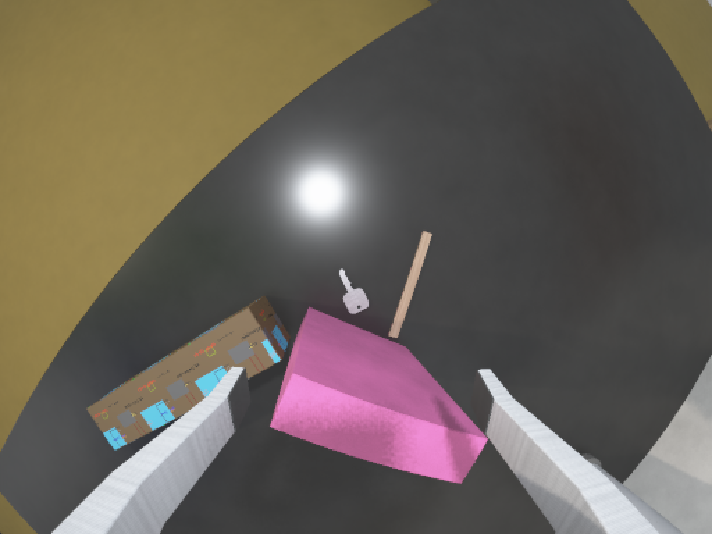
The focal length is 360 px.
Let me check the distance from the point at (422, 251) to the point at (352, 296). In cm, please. 9.0
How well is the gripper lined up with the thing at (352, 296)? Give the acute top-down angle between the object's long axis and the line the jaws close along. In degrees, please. 64
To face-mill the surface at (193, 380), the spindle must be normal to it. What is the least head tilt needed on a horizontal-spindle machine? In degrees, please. 90
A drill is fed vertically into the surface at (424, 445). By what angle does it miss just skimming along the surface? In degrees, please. 90
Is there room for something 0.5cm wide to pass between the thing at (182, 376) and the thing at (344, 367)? Yes
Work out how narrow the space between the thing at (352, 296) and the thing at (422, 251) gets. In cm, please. 3.2
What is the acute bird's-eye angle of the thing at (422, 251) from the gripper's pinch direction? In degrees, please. 72
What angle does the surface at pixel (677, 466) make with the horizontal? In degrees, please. 90
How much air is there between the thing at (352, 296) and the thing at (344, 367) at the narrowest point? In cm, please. 1.2
